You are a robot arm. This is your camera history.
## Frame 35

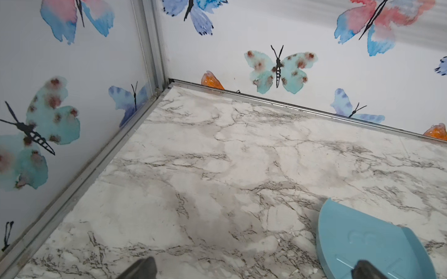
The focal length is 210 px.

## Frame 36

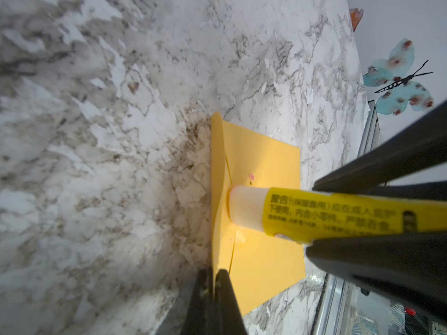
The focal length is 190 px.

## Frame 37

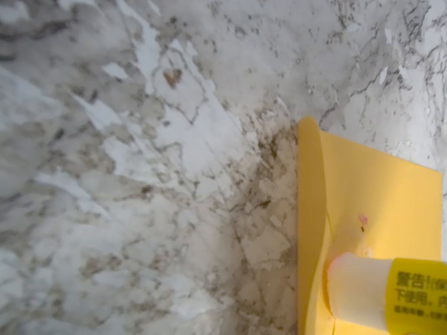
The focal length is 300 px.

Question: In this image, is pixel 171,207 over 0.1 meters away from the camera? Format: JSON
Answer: {"estimate": false}

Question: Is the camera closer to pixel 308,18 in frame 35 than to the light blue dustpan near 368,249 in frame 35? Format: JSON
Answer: {"estimate": false}

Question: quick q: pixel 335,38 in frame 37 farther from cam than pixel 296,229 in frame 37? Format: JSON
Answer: {"estimate": true}

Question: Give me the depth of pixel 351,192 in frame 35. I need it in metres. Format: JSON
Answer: {"estimate_m": 0.300}

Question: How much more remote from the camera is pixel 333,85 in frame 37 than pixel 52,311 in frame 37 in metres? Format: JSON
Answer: {"estimate_m": 0.050}

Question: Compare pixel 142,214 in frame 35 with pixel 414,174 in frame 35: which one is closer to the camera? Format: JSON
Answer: {"estimate": "pixel 142,214 in frame 35"}

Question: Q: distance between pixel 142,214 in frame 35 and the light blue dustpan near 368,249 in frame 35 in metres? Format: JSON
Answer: {"estimate_m": 0.291}

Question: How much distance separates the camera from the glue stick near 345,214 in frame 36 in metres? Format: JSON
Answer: {"estimate_m": 0.071}

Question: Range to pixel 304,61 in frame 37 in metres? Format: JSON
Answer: {"estimate_m": 0.113}

